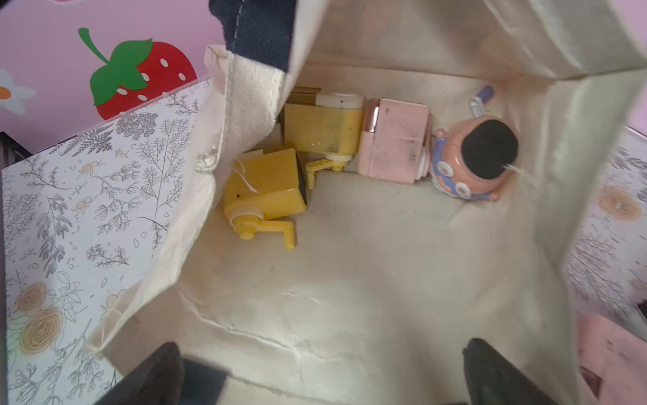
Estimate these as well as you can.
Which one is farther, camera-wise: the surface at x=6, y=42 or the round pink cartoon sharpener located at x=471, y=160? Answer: the surface at x=6, y=42
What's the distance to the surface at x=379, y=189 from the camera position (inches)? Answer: 12.4in
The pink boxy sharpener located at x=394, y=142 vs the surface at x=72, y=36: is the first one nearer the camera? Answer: yes
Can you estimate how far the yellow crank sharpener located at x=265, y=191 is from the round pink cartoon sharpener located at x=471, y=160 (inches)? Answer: 7.5in
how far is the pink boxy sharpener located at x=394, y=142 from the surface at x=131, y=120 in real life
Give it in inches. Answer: 15.4in
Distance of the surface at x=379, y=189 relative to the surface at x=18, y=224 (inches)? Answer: 17.0in
